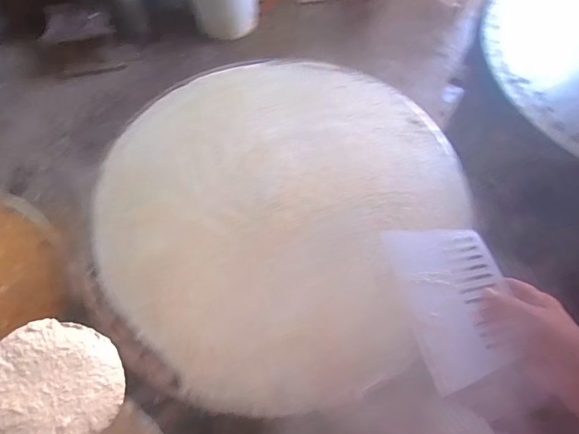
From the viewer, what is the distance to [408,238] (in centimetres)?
46.8

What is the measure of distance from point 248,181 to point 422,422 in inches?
16.63

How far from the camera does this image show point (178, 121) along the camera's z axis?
0.716m

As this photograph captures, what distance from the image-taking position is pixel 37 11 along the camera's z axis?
1699mm

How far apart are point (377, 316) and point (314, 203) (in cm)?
20.4

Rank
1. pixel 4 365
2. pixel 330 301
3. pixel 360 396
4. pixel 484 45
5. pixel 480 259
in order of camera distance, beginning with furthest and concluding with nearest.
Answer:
pixel 484 45 → pixel 330 301 → pixel 360 396 → pixel 480 259 → pixel 4 365

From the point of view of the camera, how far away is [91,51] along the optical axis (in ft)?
5.717

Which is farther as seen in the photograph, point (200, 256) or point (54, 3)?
point (54, 3)

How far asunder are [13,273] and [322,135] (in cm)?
68.6

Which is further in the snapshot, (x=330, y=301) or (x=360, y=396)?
(x=330, y=301)

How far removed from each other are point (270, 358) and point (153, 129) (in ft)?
1.439

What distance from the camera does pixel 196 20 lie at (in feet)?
6.127

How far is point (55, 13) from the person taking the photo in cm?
170.3

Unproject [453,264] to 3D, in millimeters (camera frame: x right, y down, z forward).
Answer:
(189, 55, 454)

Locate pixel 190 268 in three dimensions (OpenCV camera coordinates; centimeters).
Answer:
(-14.6, 7.7, 58.7)

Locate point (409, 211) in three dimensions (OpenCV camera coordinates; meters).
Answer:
(0.195, -0.009, 0.638)

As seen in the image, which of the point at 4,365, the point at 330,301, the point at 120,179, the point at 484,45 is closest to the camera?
the point at 4,365

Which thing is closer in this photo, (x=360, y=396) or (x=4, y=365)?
(x=4, y=365)

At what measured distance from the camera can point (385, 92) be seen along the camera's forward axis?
75.4cm

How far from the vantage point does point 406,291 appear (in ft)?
1.381

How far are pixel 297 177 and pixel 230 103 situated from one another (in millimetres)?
208

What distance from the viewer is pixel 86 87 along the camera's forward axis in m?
1.723

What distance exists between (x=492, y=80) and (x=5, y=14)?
6.357 feet
